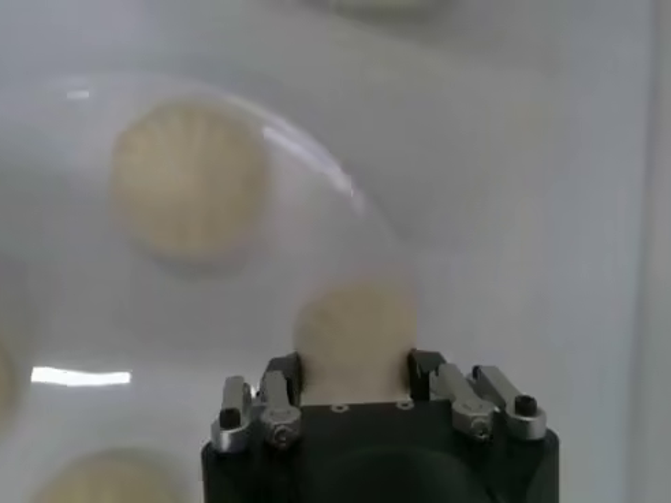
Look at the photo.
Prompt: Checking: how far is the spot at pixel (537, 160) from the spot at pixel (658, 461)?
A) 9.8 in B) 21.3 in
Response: A

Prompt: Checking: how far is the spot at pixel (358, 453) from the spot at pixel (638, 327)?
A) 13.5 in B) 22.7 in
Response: A

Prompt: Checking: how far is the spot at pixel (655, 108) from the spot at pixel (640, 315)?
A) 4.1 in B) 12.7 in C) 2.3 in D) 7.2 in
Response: D

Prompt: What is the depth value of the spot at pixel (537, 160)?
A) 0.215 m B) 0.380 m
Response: B

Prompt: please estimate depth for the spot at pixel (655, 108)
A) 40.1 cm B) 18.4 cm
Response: A

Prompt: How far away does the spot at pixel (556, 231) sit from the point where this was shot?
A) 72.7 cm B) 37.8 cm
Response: B

